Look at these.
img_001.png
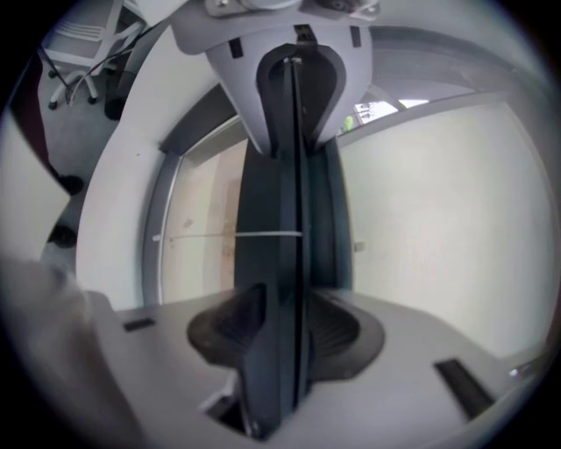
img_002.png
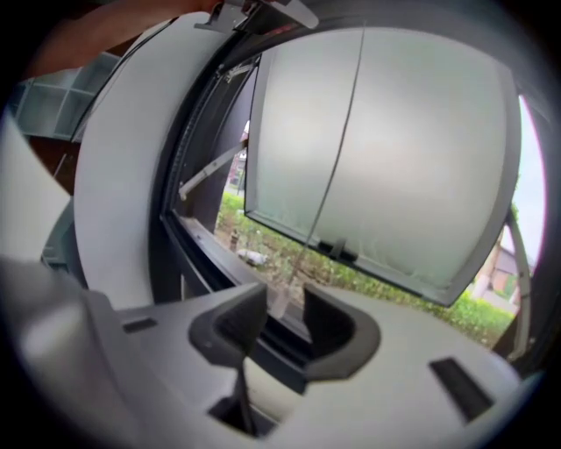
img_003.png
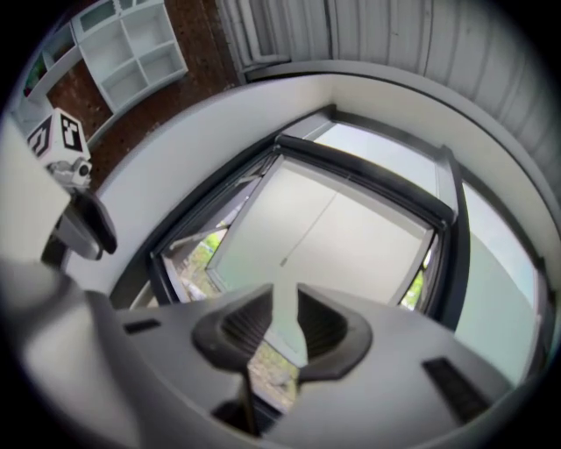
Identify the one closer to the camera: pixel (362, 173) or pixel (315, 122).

It's pixel (362, 173).

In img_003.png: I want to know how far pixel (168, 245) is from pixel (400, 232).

Around 93.1 centimetres.

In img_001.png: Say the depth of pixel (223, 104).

About 33.8 centimetres.

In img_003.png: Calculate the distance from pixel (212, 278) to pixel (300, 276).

47.8 centimetres or so.

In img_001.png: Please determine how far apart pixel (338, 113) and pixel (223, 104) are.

46.7 centimetres

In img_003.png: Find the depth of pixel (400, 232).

Pixel (400, 232) sits about 42.3 centimetres away.

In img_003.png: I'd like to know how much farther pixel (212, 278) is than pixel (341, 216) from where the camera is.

Estimated 10.9 centimetres.

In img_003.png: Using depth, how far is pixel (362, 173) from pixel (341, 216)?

It comes to 19.0 centimetres.

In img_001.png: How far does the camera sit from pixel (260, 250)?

Estimated at 13.0 centimetres.

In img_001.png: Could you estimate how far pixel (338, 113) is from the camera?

Maybe 8.4 centimetres.

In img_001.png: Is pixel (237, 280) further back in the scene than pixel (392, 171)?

No

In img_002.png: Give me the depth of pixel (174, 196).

Its depth is about 30.6 centimetres.

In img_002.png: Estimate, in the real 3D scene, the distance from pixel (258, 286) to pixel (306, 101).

Around 47.9 centimetres.

